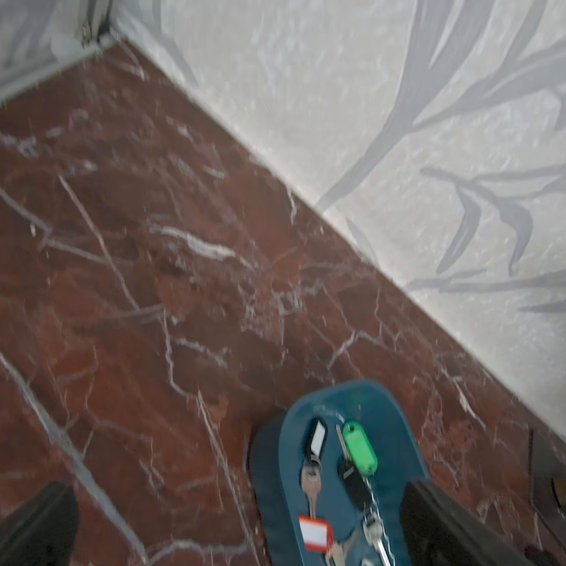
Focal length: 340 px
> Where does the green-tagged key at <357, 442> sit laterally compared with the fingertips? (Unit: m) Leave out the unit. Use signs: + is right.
0.127
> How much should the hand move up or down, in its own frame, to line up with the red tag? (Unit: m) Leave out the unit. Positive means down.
0.221
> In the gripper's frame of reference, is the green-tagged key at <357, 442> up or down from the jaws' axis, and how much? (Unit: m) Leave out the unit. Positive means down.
0.199
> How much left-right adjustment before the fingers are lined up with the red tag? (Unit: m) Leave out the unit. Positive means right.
0.071
